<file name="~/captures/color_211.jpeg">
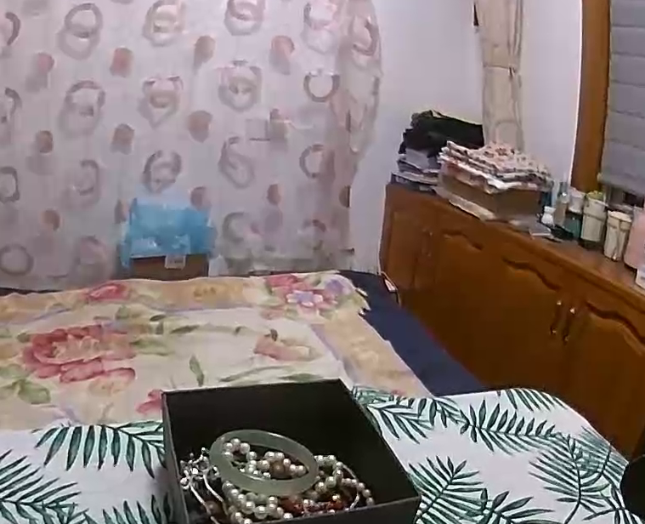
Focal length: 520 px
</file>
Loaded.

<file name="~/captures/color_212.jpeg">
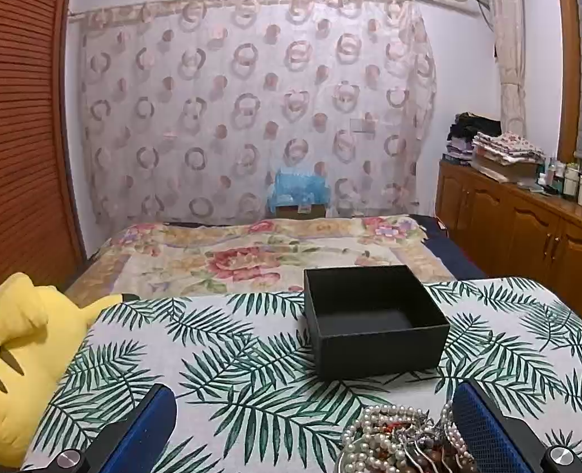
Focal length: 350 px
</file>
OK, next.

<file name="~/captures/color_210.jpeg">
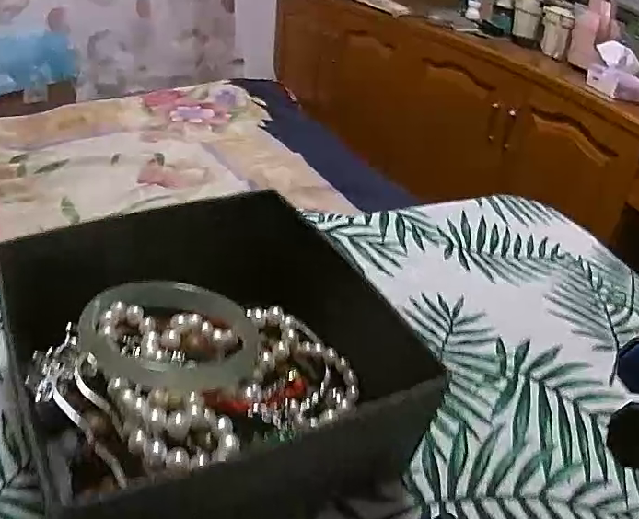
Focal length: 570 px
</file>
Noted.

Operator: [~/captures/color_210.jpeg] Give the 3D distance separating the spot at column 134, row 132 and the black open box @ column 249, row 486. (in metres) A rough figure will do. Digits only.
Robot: 1.1
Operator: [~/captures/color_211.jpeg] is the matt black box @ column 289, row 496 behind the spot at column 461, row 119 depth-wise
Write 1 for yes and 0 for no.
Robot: 0
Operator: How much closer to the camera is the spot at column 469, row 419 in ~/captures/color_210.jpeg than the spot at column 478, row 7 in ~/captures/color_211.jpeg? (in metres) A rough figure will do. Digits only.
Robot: 1.8
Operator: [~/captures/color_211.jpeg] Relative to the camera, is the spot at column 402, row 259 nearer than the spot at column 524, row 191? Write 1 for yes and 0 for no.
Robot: 0
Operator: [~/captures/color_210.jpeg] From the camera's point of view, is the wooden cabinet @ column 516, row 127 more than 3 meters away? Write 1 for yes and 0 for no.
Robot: 0
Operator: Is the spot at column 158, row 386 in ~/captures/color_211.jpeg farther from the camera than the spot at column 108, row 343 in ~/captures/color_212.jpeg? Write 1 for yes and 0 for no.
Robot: 1
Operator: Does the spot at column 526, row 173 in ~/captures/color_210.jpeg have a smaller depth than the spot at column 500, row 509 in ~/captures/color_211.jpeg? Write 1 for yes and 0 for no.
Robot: 0
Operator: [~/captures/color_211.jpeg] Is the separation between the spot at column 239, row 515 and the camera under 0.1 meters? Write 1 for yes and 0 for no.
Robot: 0
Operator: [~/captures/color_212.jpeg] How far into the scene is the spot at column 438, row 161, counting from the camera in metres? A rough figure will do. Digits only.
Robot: 2.2
